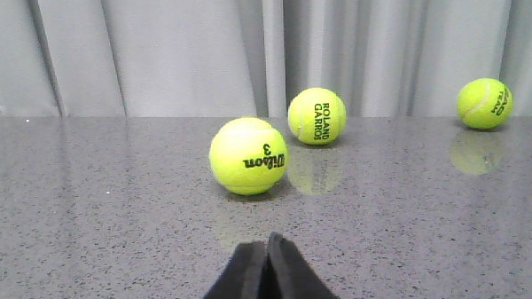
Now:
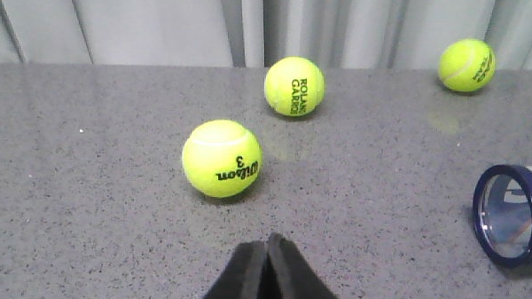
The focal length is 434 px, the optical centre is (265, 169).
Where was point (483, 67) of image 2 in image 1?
[501, 100]
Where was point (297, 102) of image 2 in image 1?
[320, 125]
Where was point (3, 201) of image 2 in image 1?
[32, 200]
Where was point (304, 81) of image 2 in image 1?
[326, 105]
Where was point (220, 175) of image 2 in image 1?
[247, 161]
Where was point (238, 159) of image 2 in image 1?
[265, 146]
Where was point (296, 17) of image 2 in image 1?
[316, 69]
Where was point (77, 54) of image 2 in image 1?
[113, 109]
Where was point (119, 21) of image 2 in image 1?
[154, 76]
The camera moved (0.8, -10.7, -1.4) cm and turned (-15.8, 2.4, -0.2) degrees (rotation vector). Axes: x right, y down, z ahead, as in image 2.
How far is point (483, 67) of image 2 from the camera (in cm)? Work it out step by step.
In image 1: (501, 100)
Lens distortion: small
Corrected for the turn = (501, 100) rotated by (15.8, -2.4, 0.2) degrees = (497, -28)
Disparity in y = -28 - 67 = -95 px
Pixels from centre = -28 - 169 = -197 px
Depth = (focal length × move down - pixels from centre × move ahead) / disparity = (434 × (-10.7) - (-197) × (-1.4)) / (-95) = (-4643.8 - 275.8) / (-95) = -4919.6 / (-95) = 51.8 cm
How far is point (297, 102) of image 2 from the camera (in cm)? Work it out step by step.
In image 1: (320, 125)
Lens distortion: small
Corrected for the turn = (320, 125) rotated by (15.8, -2.4, 0.2) degrees = (305, -2)
Disparity in y = -2 - 102 = -104 px
Pixels from centre = -2 - 169 = -171 px
Depth = (focal length × move down - pixels from centre × move ahead) / disparity = (434 × (-10.7) - (-171) × (-1.4)) / (-104) = (-4643.8 - 239.4) / (-104) = -4883.2 / (-104) = 47.0 cm
